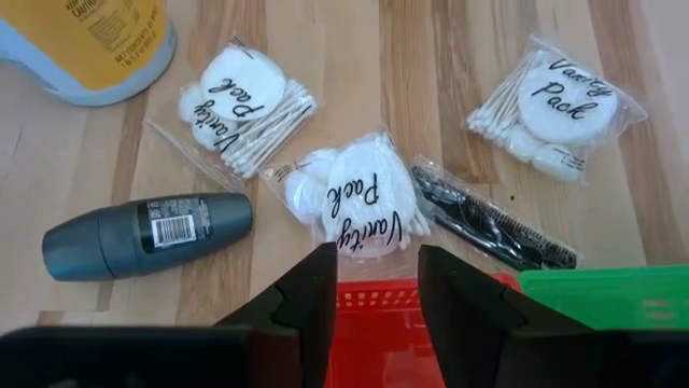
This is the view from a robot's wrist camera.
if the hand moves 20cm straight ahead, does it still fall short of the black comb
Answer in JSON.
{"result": false}
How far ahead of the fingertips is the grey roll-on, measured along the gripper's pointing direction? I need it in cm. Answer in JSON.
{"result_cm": 8.4}
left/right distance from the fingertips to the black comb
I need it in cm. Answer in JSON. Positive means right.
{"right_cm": 8.9}
